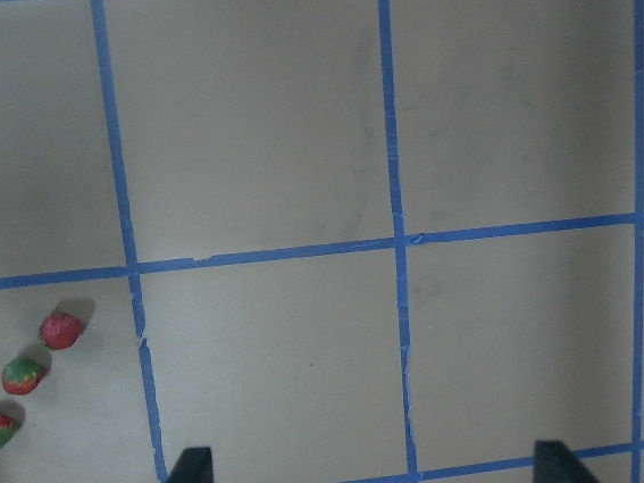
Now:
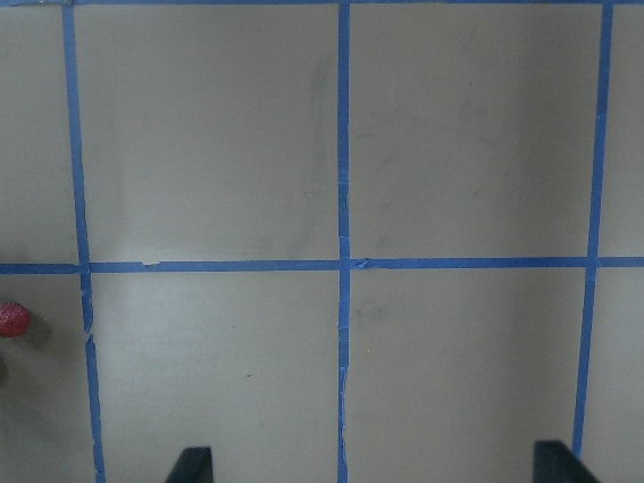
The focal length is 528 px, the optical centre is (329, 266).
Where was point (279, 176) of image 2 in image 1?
[328, 157]
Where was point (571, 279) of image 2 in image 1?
[621, 236]
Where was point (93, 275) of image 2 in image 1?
[143, 276]
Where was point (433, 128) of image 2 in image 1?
[478, 96]
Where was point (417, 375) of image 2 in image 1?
[479, 347]
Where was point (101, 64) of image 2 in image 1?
[136, 54]
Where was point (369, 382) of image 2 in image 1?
[432, 359]
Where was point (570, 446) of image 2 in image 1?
[632, 402]
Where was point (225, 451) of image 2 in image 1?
[290, 445]
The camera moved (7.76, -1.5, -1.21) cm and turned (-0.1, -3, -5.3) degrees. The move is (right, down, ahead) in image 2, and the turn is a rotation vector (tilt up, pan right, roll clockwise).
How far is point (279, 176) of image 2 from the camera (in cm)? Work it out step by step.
In image 1: (328, 157)
Lens distortion: small
With the camera's turn undone = (328, 157) rotated by (0.1, 3, 5.3) degrees = (366, 158)
Parallax in x = 366 - 279 = 87 px
Pixels from centre = 366 - 329 = 37 px
Depth = (focal length × move right - pixels from centre × move ahead) / parallax = (528 × 7.76 - 37 × (-1.21)) / 87 = (4097.28 - (-44.77)) / 87 = 4142.05 / 87 = 47.6 cm
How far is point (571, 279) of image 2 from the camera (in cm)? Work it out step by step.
In image 1: (621, 236)
Lens distortion: small
With the camera's turn undone = (621, 236) rotated by (0.1, 3, 5.3) degrees = (660, 263)
Parallax in x = 660 - 571 = 89 px
Pixels from centre = 660 - 329 = 331 px
Depth = (focal length × move right - pixels from centre × move ahead) / parallax = (528 × 7.76 - 331 × (-1.21)) / 89 = (4097.28 - (-400.51)) / 89 = 4497.79 / 89 = 50.5 cm
